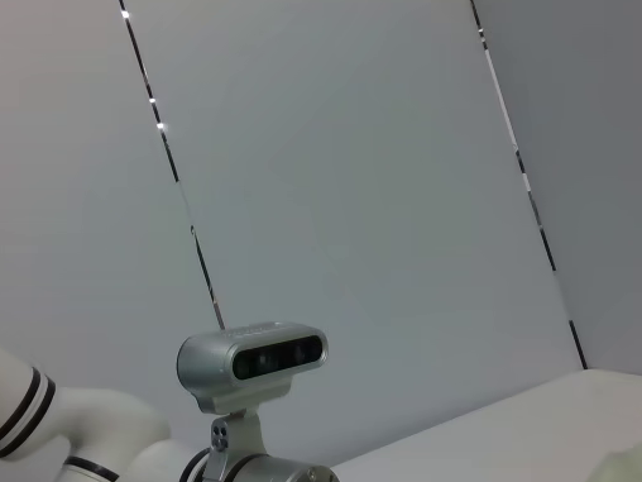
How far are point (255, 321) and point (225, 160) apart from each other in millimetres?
188

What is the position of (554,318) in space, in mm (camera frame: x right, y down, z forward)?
(288, 95, 952)

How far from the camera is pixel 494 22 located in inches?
36.07

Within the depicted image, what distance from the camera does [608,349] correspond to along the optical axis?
89.9cm

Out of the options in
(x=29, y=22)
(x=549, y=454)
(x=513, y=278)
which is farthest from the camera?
(x=513, y=278)

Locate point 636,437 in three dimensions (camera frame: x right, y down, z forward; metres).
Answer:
(0.280, 0.174, 0.691)

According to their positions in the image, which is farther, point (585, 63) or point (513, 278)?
point (513, 278)

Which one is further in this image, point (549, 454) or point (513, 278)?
point (513, 278)

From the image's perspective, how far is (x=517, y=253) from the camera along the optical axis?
945 mm

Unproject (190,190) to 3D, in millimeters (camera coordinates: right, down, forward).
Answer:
(-147, -57, 860)

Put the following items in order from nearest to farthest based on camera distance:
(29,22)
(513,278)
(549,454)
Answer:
(549,454) → (29,22) → (513,278)

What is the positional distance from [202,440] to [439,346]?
296 millimetres

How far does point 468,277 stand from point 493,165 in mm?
142

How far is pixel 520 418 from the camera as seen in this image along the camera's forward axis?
83.6 cm

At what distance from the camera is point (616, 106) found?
768 mm

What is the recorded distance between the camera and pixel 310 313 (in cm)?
88.8

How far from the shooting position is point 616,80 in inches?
29.81

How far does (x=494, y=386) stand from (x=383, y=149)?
12.42 inches

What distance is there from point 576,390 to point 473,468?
210 mm

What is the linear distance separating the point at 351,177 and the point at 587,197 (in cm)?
26.4

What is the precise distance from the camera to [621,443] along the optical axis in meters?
0.688

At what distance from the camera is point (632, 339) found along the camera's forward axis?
85.4cm

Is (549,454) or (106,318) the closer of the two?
(549,454)
